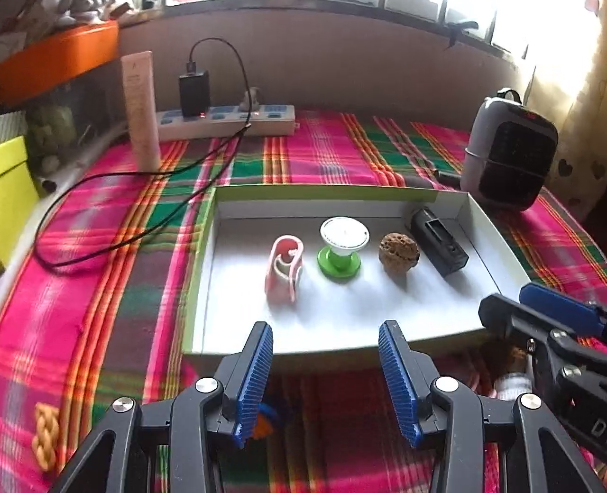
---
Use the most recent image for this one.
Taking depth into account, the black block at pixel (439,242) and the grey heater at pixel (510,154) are 6 inches apart.
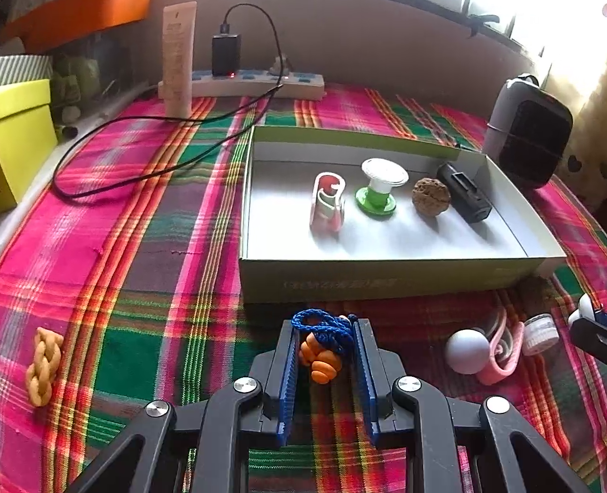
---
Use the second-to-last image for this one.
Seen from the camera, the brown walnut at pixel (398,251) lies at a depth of 8 inches.
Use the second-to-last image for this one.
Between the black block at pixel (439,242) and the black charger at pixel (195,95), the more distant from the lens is the black charger.
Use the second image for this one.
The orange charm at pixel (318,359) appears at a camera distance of 4 inches.
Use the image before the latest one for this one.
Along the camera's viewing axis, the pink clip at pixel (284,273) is 8 inches out.
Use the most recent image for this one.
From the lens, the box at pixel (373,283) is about 6 inches away.
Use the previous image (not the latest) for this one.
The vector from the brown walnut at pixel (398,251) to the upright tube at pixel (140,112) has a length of 12 inches.
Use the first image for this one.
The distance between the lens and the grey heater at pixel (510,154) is 10 inches.
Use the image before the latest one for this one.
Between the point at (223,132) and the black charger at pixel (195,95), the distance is 3 inches.
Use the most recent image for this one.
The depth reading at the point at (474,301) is 7 inches.
